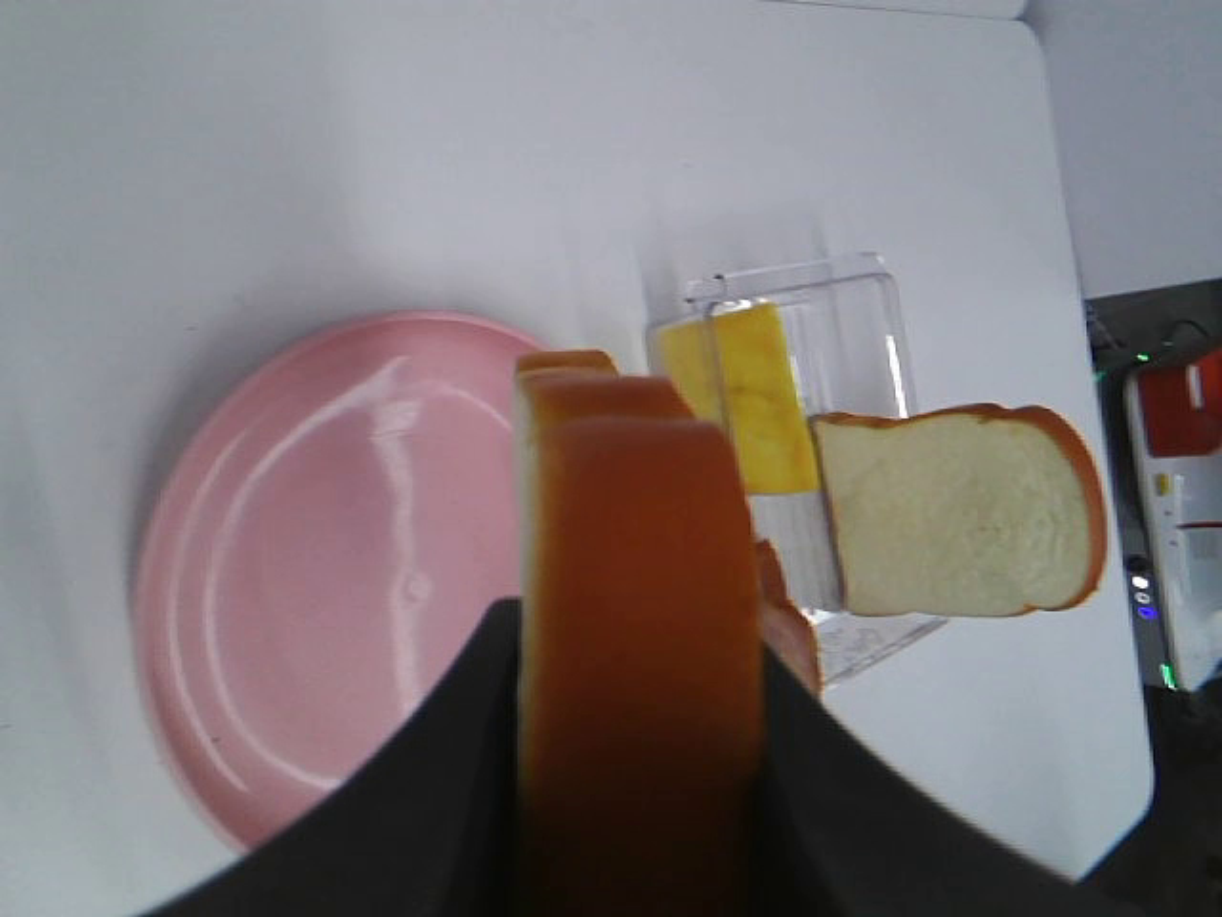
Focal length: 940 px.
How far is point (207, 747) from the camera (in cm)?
31.3
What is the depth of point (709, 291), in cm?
41.6
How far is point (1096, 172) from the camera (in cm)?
66.4
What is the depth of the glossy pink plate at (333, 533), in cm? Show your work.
True size ≈ 18.3 cm
Edges: (163, 735), (512, 332)
Apparent size = √((512 − 163)² + (735 − 332)²) = 533 px
Depth = focal length × true size / apparent size = 940 × 18.3 / 533 = 32.3 cm
